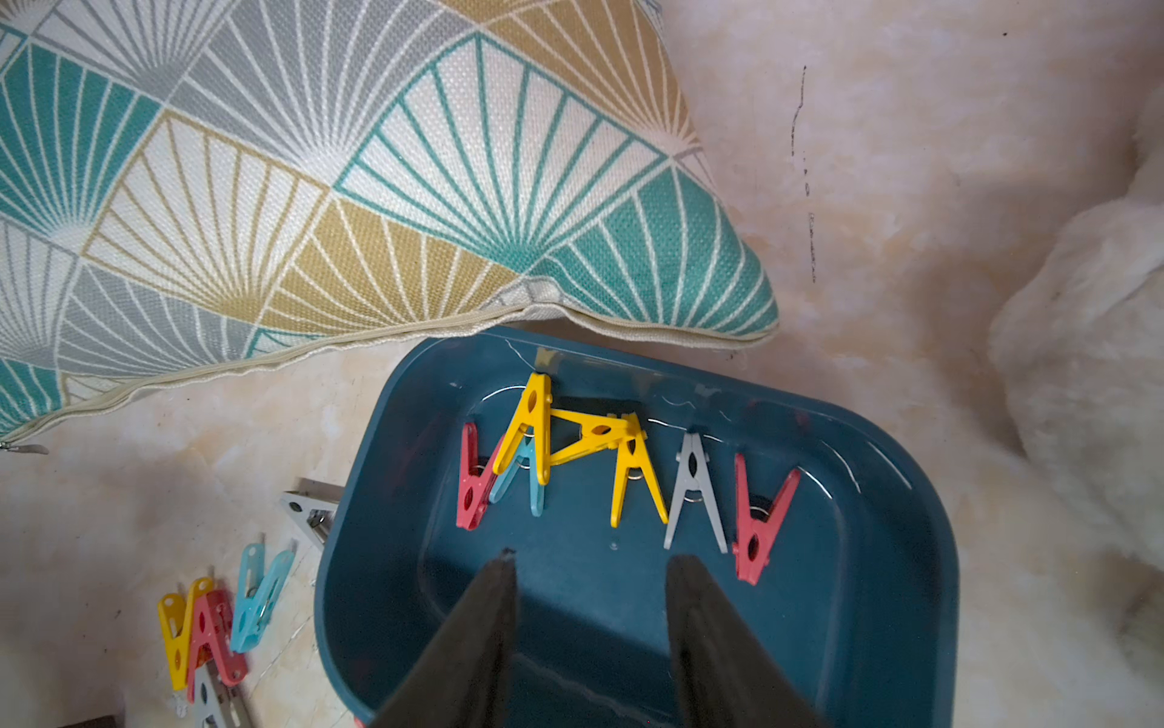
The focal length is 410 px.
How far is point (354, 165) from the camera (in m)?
0.148
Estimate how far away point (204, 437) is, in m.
0.305
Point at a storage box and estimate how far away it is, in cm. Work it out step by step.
Location: (882, 505)
Edge pixels: (335, 521), (955, 545)
Size in the image = √((955 − 335)² + (545 − 521)²) = 620 px
Physical size ≈ 25.2 cm
Depth = focal length × physical size / size in the image = 410 × 25.2 / 620 = 16.7 cm
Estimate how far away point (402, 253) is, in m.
0.160
